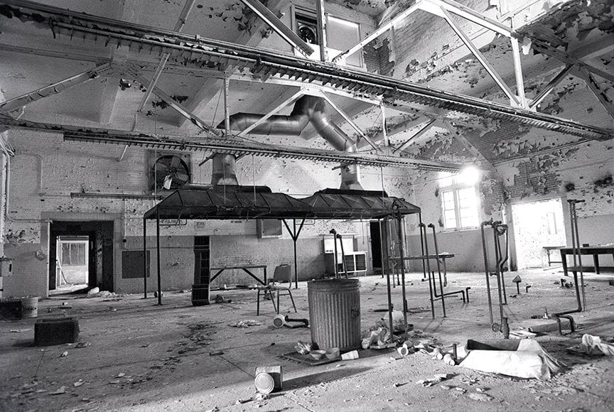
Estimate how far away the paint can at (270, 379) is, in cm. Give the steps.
Edge pixels: (254, 379), (283, 379)
True size: about 21.1 cm
Size in pixels = 283 - 254 = 29 px
Focal length: about 380 px
Distance = focal length * true size / size in pixels = 380 * 21.1 / 29 = 276.5 cm
